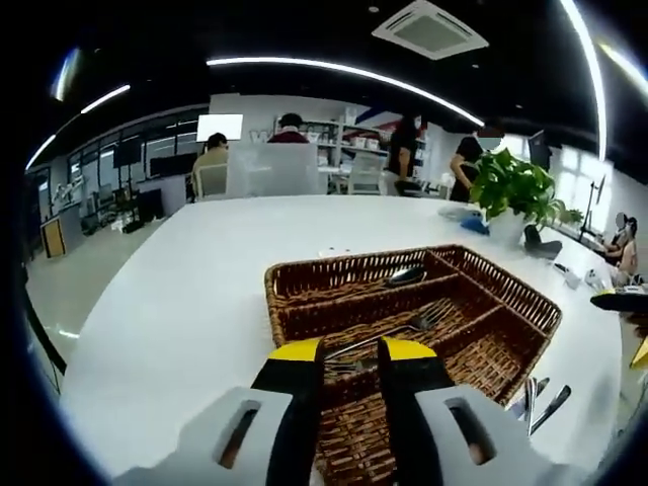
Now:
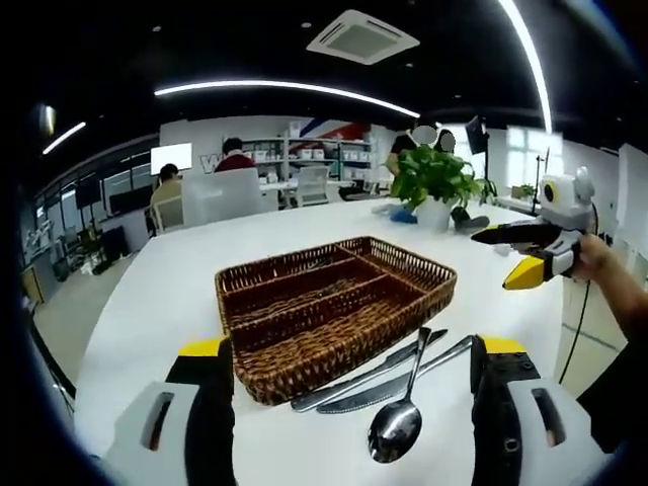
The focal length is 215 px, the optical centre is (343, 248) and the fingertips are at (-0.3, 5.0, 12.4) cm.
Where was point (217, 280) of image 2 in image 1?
[268, 278]
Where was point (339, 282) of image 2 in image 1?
[433, 304]
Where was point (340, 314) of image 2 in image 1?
[449, 354]
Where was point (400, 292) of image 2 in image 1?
[506, 326]
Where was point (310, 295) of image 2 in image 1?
[401, 318]
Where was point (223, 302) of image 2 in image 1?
[277, 313]
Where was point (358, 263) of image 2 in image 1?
[460, 282]
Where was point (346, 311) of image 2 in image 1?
[456, 350]
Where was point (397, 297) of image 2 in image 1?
[501, 332]
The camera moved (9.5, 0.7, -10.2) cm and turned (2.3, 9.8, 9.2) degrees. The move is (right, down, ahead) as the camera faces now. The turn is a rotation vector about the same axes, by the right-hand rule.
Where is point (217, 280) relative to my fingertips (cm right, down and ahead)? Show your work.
Same point in image 1: (268, 278)
Lens distortion: too large to triangulate
Depth by eye ≈ 29.3 cm
Right of the camera ≈ -19.9 cm
Down from the camera ≈ 5.1 cm
Offset = (right, down, depth) - fingertips = (-19.9, 5.1, 29.3) - (-0.3, 5.0, 12.4) = (-19.6, 0.1, 16.9) cm
Between the fingers? no
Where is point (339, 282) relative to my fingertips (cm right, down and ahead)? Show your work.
Same point in image 1: (433, 304)
Lens distortion: too large to triangulate
Depth by eye ≈ 38.0 cm
Right of the camera = (x - centre x) × depth / focal length = (339 - 343) × 38.0 / 215 = -0.7 cm
Down from the camera = (y - centre y) × depth / focal length = (282 - 248) × 38.0 / 215 = 6.0 cm
Offset = (right, down, depth) - fingertips = (-0.7, 6.0, 38.0) - (-0.3, 5.0, 12.4) = (-0.4, 1.0, 25.6) cm
Between the fingers? no
